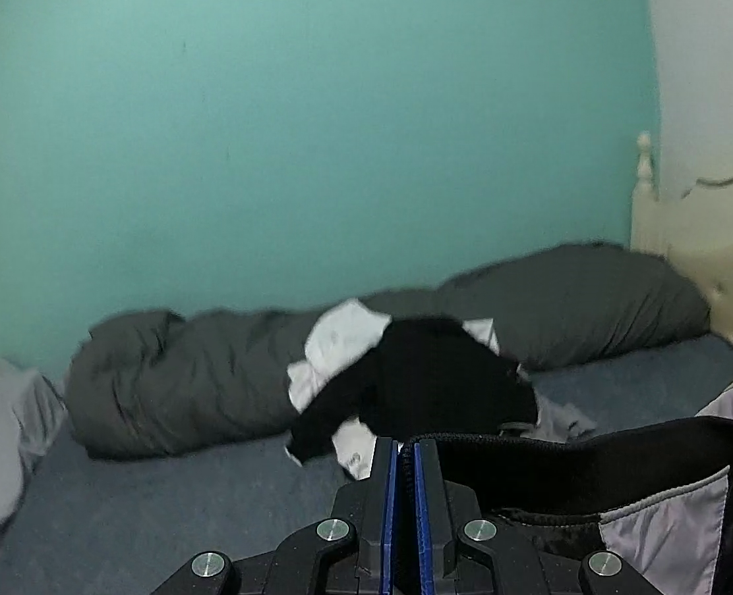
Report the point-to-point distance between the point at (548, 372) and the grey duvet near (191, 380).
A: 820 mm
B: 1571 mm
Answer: A
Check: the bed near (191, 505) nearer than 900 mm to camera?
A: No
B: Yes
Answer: B
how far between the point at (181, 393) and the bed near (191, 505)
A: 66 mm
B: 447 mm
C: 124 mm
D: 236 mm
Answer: D
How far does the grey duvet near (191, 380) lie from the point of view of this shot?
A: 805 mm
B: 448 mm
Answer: A
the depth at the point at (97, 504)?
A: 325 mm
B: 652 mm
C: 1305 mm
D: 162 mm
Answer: B
